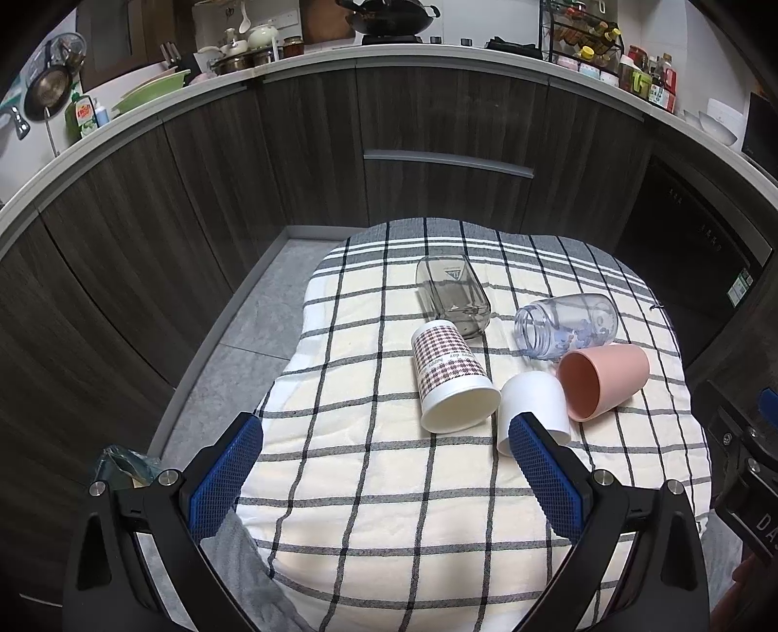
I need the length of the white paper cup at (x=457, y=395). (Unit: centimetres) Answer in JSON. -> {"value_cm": 10.4}
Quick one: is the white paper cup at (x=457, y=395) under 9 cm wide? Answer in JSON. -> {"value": true}
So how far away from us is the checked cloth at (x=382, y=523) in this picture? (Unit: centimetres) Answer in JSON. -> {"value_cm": 21.7}
